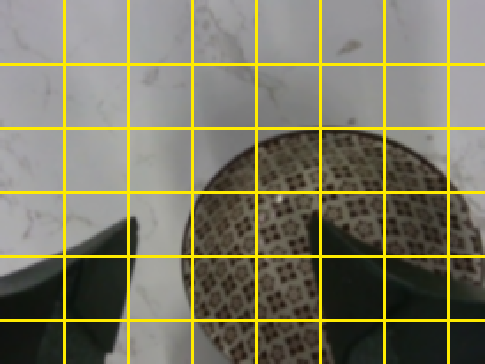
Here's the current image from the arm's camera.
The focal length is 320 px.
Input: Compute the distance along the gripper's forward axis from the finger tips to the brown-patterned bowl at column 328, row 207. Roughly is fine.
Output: 2 cm
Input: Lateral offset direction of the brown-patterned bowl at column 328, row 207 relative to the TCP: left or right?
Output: Right
